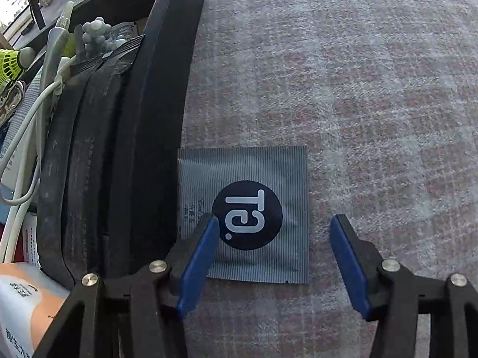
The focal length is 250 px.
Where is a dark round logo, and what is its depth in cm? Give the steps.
Pixel: (247, 209)
Edge pixels: (238, 181), (258, 248)
Size in the image = √((258 - 238)² + (248 - 181)²) = 70 px
Physical size ≈ 3.7 cm
Depth = focal length × physical size / size in the image = 250 × 3.7 / 70 = 13.2 cm
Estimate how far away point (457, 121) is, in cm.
12.5
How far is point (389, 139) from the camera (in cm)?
12.8
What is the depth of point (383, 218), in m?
0.118
